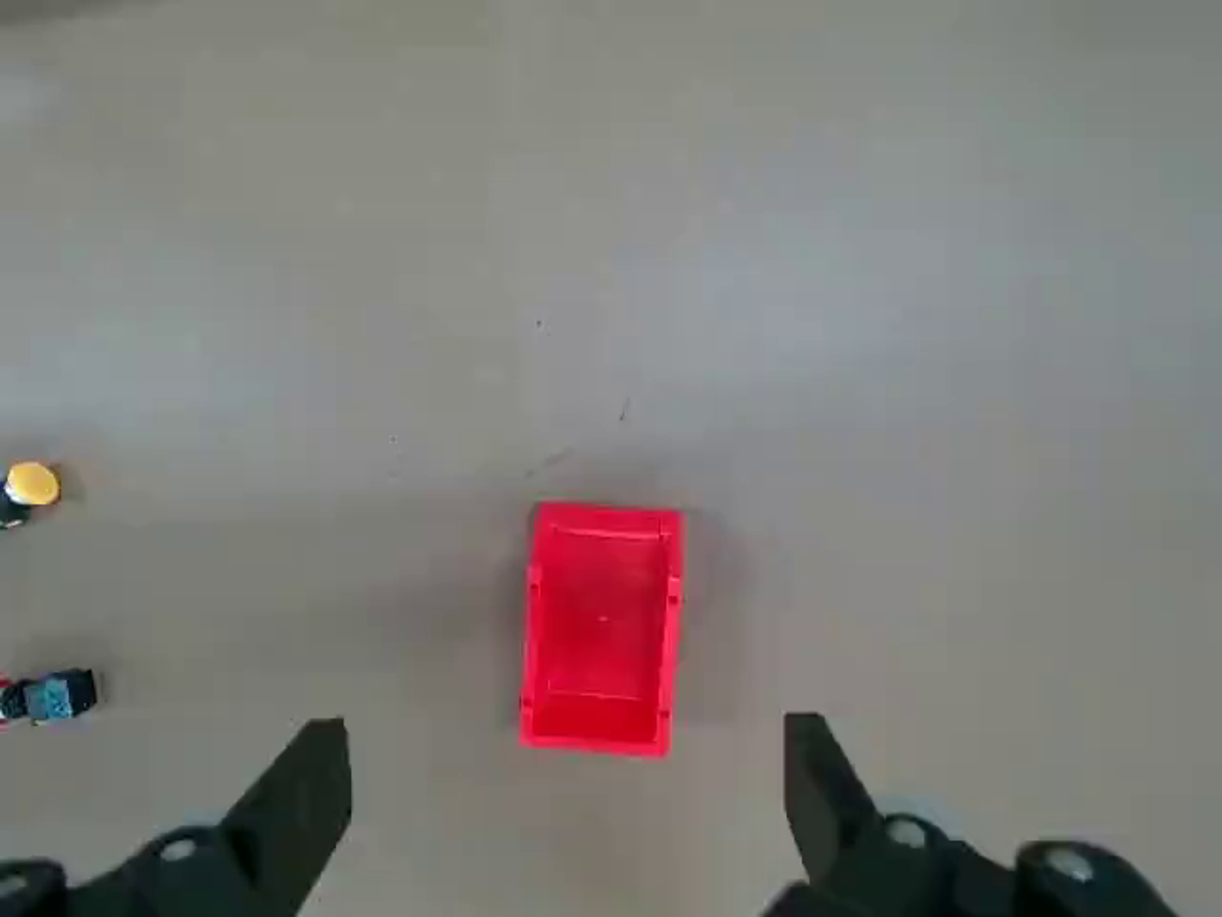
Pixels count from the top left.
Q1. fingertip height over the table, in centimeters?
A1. approx. 44.4 cm

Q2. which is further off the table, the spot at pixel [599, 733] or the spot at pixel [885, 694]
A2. the spot at pixel [599, 733]

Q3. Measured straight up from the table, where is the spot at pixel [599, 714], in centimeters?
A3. approx. 3.1 cm

